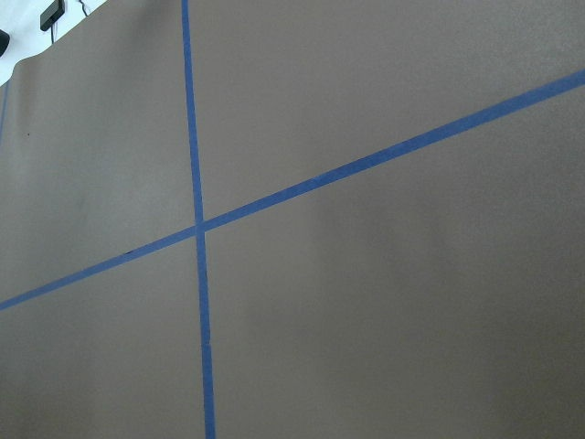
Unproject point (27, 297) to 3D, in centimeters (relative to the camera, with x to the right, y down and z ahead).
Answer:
(-31.7, 9.5, 50.3)

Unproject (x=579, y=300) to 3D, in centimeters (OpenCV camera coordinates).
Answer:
(15.6, 4.5, 22.8)

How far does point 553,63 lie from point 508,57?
0.028 meters

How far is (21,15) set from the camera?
3.316 ft

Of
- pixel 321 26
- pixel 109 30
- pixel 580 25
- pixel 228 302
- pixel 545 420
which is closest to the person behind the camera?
pixel 545 420

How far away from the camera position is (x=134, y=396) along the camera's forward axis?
37.3 cm

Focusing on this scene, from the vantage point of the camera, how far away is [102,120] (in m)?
0.521

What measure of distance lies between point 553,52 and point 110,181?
434 mm

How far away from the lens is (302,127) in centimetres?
35.9

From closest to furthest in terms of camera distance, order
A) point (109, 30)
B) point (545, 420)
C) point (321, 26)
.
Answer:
point (545, 420) < point (321, 26) < point (109, 30)

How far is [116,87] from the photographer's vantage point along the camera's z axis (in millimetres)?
525

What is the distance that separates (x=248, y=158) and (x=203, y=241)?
3.36 inches

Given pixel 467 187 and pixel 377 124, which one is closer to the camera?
pixel 467 187

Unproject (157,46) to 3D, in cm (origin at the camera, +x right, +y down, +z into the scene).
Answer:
(-16.1, -20.5, 50.3)

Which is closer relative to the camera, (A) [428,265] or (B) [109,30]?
(A) [428,265]

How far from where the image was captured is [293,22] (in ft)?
1.300

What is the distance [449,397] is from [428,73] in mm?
222

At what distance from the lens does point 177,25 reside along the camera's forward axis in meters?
0.492

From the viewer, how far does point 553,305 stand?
234 millimetres

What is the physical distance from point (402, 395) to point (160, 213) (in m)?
0.281

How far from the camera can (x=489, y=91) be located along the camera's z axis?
284 mm

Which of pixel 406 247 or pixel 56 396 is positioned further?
pixel 56 396

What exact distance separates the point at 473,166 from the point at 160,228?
0.946ft
